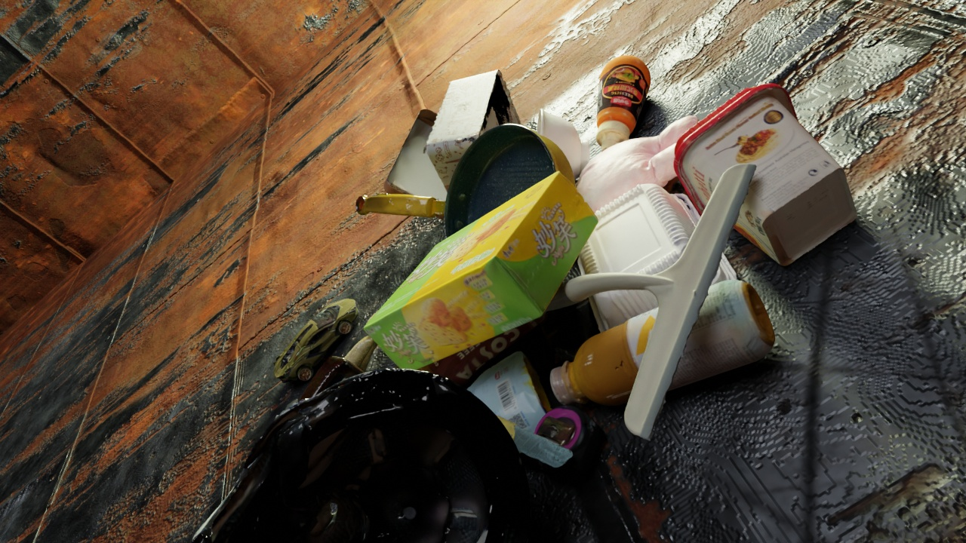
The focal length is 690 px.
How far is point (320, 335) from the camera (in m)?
0.998
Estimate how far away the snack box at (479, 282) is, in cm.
69.1
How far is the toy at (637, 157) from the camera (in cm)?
77.9
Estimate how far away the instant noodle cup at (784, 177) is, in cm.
61.2
